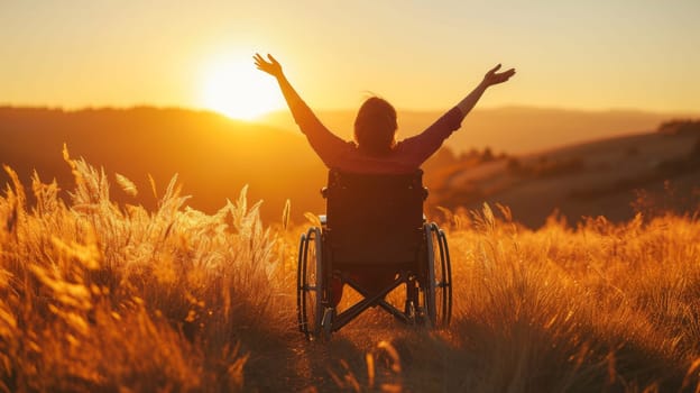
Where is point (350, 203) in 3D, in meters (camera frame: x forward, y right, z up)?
(5.18, 0.00, -0.05)

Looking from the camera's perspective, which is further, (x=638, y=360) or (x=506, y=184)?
(x=506, y=184)

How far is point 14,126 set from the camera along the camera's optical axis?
29.2m

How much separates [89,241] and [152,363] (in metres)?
0.97

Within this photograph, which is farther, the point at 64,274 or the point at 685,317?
the point at 685,317

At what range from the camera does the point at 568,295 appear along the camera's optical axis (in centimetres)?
534

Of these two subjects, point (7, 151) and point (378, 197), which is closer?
point (378, 197)

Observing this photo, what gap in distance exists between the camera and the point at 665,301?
20.1 ft

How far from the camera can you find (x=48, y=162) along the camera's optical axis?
18969mm

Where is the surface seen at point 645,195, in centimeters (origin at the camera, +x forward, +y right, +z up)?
(902, 357, 1)

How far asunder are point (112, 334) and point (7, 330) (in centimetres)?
55

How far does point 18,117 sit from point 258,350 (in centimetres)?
2904

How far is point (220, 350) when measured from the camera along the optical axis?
3920 mm

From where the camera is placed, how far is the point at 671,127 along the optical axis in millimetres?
52250

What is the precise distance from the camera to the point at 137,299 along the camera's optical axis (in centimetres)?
354

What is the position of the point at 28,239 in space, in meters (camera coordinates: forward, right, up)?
(5.05, -2.17, -0.29)

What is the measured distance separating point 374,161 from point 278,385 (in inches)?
70.0

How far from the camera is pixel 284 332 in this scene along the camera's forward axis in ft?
17.1

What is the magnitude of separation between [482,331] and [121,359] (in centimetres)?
218

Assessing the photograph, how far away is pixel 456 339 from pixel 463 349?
14.0 inches

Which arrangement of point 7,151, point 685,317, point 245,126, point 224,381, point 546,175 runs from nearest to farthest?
point 224,381
point 685,317
point 7,151
point 245,126
point 546,175

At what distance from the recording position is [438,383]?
4.00 meters

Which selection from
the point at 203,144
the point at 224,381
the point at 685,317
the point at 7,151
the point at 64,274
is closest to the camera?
the point at 224,381
